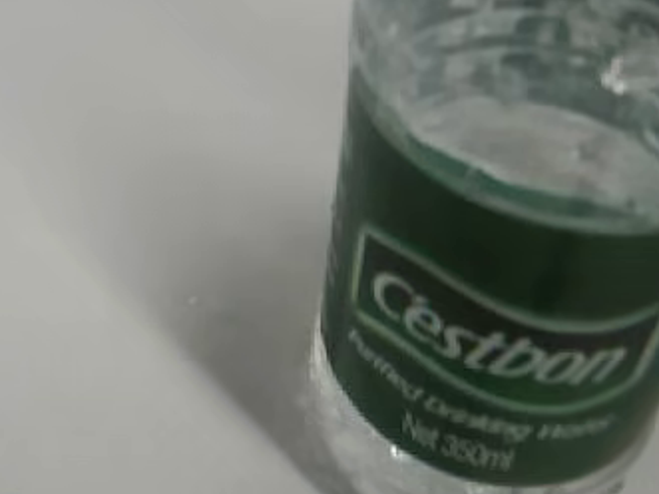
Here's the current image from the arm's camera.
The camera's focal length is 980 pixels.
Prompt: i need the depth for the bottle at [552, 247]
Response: About 11.1 cm

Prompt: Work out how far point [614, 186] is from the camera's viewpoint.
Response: About 11.1 cm

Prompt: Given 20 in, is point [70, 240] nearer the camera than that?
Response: Yes

